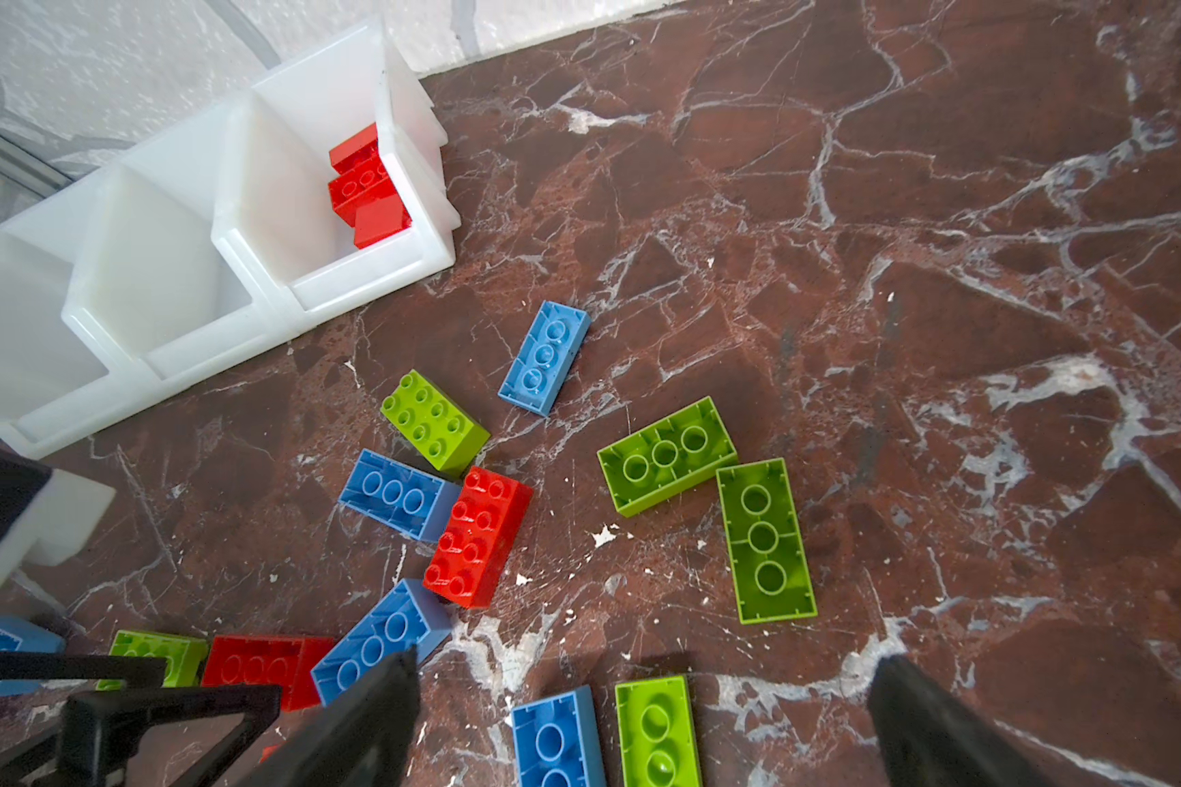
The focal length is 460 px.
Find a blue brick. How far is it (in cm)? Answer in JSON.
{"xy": [557, 758], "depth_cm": 19.8}
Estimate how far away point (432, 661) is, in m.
0.25
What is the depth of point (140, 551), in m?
0.33
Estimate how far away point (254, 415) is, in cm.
34.1
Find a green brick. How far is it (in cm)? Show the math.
Position in the image: (660, 751)
Edge pixels: (621, 755), (695, 746)
Apparent size = √((695 − 621)² + (755 − 746)²) = 75 px
Actual size ≈ 3.3 cm
Depth = focal length × actual size / apparent size = 460 × 3.3 / 75 = 20.2 cm
